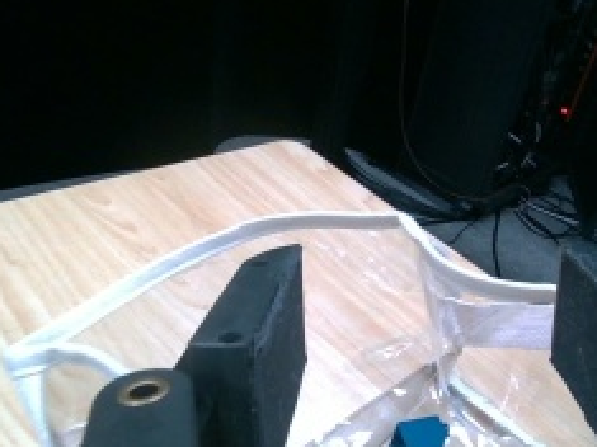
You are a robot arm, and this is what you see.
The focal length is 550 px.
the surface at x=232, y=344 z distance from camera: 7 centimetres
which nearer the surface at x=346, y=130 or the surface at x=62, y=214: The surface at x=62, y=214
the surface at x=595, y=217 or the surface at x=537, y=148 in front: The surface at x=595, y=217
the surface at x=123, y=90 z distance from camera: 140 centimetres
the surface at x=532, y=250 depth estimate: 173 centimetres
